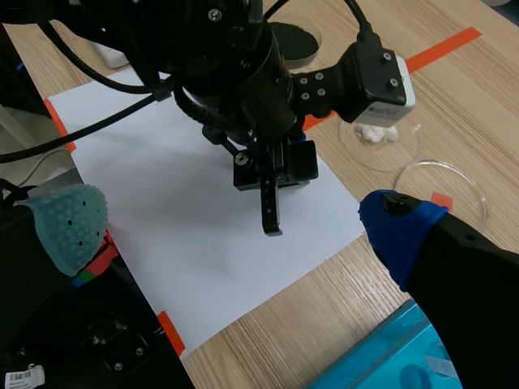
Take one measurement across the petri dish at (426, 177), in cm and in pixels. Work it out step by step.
Real size ≈ 9.1 cm
Edge pixels: (405, 168), (487, 208)
Size in the image = √((487 - 405)² + (208 - 168)²) = 91 px
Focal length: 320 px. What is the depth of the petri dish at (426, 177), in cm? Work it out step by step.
Depth = focal length × real size / size in the image = 320 × 9.1 / 91 = 32.0 cm
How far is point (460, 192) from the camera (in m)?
0.33
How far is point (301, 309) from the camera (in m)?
0.26
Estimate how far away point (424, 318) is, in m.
0.26
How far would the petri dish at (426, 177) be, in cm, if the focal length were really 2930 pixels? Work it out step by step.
Depth = focal length × real size / size in the image = 2930 × 9.1 / 91 = 293.0 cm
